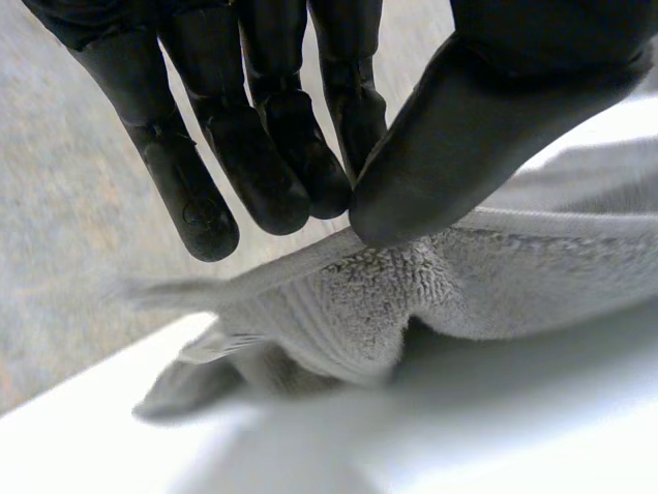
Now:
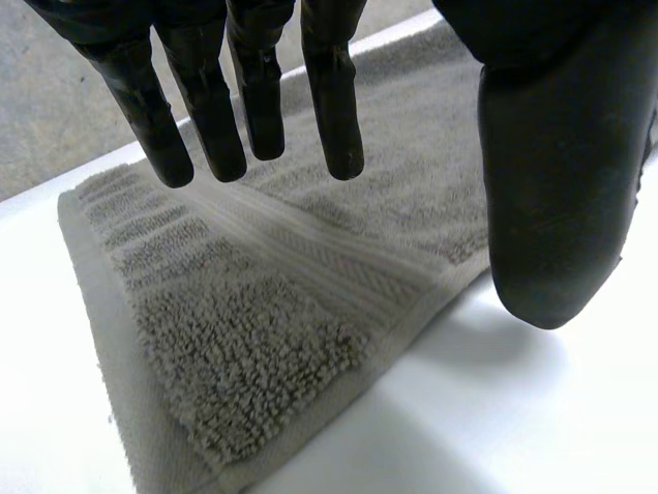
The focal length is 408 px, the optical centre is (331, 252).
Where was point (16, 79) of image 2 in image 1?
[131, 241]
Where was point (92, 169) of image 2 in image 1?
[193, 325]
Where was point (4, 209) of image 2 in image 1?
[105, 374]
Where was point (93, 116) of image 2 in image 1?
[196, 270]
